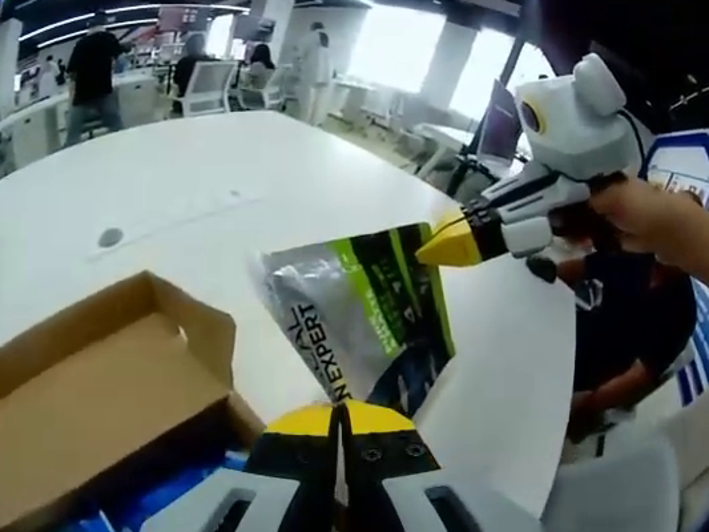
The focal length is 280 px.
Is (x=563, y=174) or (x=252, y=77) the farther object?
(x=252, y=77)

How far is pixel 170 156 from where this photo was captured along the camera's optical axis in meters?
0.475

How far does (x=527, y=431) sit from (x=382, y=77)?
5.218m

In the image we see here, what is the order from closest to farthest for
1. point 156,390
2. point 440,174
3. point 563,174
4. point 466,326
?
point 156,390, point 563,174, point 466,326, point 440,174

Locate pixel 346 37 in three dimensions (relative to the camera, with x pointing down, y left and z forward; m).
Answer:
(-4.293, 0.085, 3.991)

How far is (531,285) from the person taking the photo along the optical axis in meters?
0.483

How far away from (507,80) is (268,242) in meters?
0.863

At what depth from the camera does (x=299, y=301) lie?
0.132 metres

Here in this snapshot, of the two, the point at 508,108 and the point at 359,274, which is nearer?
the point at 359,274

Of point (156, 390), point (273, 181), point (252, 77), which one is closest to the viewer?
point (156, 390)

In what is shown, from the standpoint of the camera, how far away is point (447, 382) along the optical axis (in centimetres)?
26.4

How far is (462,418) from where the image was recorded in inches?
9.23

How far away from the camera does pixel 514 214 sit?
6.06 inches

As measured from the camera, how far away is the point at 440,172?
2.116 meters

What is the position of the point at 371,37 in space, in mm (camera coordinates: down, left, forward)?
(-4150, -372, 3856)

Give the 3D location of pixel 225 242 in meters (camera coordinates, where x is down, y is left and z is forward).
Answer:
(-0.031, 0.162, 0.327)

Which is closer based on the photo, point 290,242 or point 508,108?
point 290,242

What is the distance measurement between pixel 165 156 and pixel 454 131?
8.114ft

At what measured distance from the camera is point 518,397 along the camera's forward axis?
269 mm

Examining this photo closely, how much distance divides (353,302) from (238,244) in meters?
0.234

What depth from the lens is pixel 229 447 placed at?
0.436 ft

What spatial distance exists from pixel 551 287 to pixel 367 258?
1.792 ft

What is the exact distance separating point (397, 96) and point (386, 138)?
2.566 feet
